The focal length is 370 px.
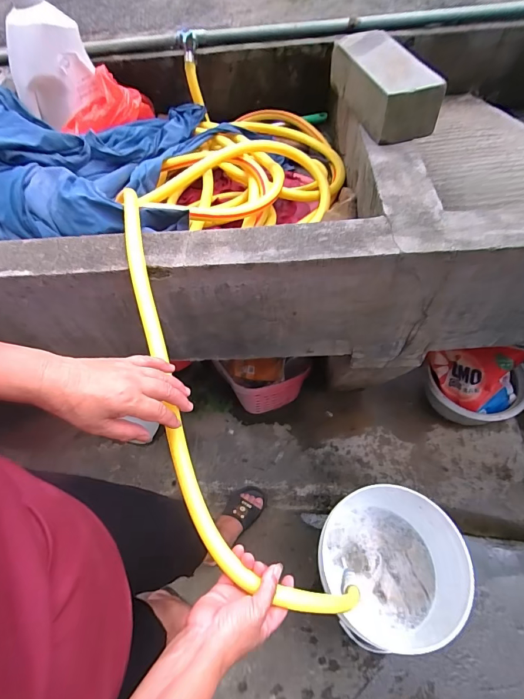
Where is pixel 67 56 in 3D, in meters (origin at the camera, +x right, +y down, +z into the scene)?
(-0.442, -0.665, 0.832)

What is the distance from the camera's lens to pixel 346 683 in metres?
0.89

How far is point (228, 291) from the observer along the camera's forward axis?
0.54 meters

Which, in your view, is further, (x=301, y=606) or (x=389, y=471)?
(x=389, y=471)

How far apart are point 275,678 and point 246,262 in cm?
101.7

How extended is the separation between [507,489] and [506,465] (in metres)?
0.07

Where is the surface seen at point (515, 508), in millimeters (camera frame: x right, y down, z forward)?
(718, 450, 1037)

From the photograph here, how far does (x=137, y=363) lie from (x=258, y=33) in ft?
2.98

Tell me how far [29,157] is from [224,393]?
33.23 inches

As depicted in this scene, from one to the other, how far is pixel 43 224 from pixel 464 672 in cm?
133.9

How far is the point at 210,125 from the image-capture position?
887 mm

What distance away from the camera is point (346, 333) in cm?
64.0

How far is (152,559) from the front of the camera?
0.61 metres

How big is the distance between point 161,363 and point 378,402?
0.96m

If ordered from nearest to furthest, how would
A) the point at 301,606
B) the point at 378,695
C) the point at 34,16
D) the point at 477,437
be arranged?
the point at 301,606, the point at 34,16, the point at 378,695, the point at 477,437

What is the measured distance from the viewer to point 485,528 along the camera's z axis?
3.448 feet

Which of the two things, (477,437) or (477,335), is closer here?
(477,335)

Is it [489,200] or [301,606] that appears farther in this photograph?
[489,200]

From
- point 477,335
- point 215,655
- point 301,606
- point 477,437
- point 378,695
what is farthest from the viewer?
point 477,437

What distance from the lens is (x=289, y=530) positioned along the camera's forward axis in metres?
1.11

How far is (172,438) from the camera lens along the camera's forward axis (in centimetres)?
44.5

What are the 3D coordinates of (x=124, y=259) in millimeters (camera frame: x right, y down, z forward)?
(-193, -126, 515)

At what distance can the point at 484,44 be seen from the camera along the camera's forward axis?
0.89 metres
